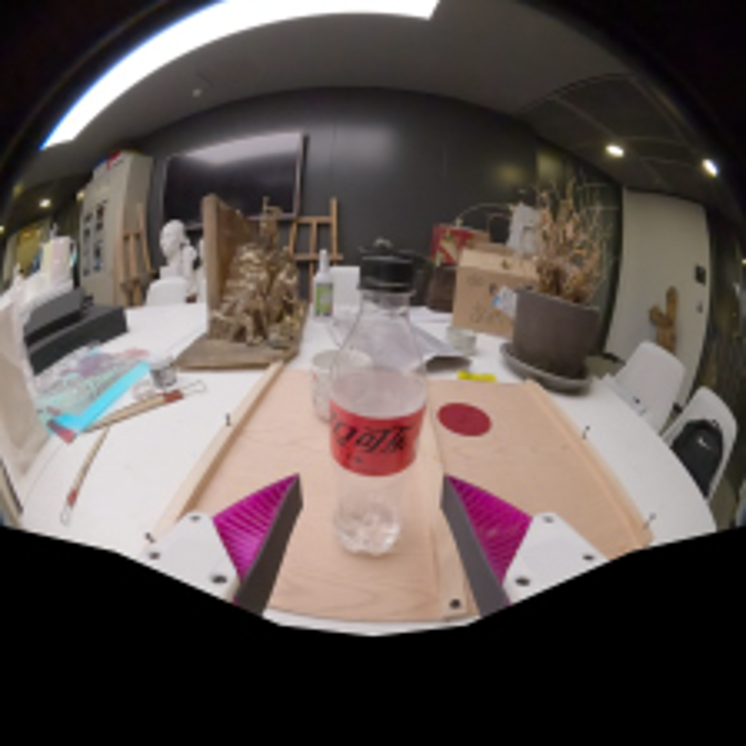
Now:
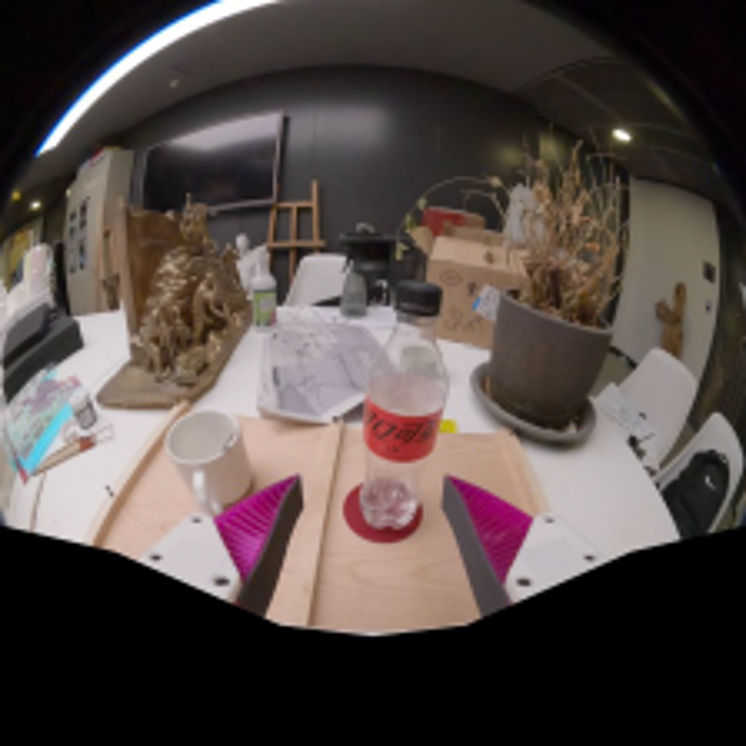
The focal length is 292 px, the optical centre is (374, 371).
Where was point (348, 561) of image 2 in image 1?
[452, 445]
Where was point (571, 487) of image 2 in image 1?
[582, 415]
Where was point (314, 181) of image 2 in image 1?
[334, 198]
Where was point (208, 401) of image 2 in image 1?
[298, 363]
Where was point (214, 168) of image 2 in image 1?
[237, 180]
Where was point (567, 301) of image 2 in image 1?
[566, 289]
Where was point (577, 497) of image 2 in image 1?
[588, 420]
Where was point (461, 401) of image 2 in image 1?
[494, 366]
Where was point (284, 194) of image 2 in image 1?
[304, 210]
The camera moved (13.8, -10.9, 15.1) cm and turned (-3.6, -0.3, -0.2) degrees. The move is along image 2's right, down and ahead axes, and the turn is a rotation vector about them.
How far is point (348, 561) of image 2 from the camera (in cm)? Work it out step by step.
Match in image 1: (452, 445)
Lens distortion: too large to triangulate
Depth by eye ≈ 24.4 cm
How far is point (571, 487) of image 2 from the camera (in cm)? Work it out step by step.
Match in image 1: (582, 415)
Lens distortion: too large to triangulate
Depth by eye ≈ 32.5 cm
